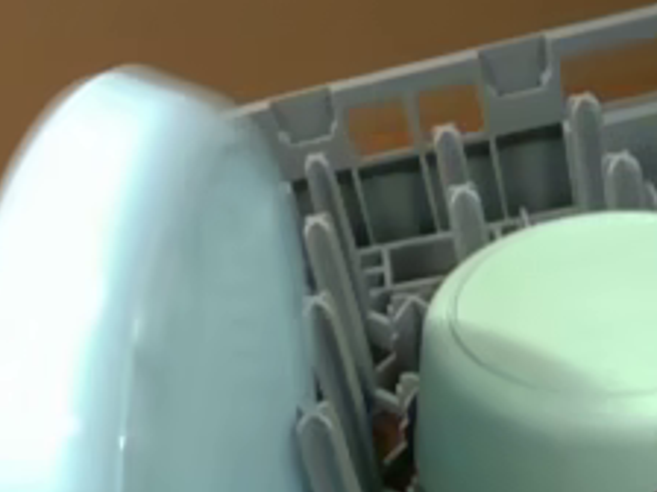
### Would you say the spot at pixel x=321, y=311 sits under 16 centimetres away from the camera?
No.

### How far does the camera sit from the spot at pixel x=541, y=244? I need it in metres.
It's 0.293 metres away.

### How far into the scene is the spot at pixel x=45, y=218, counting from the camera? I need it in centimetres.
It's 16.4 centimetres away.

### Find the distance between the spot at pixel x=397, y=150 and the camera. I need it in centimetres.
It's about 44.7 centimetres away.

